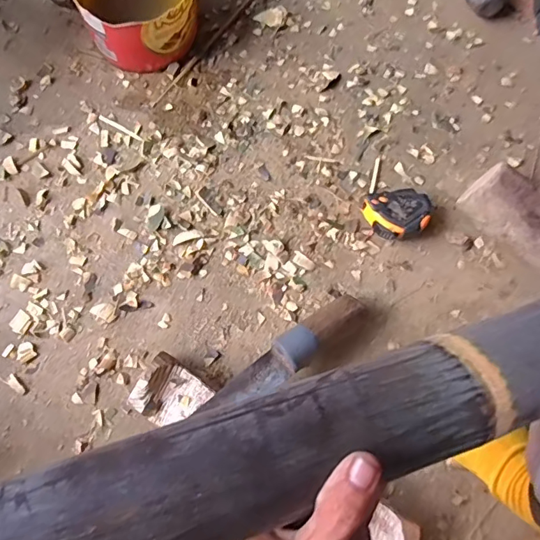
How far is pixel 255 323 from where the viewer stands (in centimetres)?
56.0

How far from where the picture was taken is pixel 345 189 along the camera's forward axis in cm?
60.1

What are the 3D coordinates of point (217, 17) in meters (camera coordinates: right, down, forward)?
(-0.072, -0.344, 0.639)

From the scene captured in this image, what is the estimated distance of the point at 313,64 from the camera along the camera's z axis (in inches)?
24.94

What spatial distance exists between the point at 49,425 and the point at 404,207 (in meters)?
0.468

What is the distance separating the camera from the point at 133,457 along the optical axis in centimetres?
23.1

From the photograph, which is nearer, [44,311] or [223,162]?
[44,311]

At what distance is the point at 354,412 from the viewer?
0.253 metres

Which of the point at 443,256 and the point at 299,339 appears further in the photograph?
the point at 443,256

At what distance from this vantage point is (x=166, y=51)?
59.0cm

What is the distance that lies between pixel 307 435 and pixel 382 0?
62.0 cm

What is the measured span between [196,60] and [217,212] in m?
0.215

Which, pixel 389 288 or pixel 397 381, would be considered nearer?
pixel 397 381

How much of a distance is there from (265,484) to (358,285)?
0.371m

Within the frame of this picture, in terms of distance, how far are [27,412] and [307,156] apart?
0.446 meters

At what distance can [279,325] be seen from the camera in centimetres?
56.1

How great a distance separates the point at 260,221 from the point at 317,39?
266 millimetres

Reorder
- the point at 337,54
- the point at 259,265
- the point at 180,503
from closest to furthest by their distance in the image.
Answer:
the point at 180,503 → the point at 259,265 → the point at 337,54

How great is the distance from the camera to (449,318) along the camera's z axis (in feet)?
1.885

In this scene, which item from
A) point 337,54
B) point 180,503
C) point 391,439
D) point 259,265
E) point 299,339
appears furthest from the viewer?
point 337,54

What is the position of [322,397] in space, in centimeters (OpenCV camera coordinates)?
(2.7, 6.6, 25.8)

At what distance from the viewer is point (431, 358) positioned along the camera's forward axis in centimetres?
27.9

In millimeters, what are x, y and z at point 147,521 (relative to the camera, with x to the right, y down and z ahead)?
(-55, 111, 214)
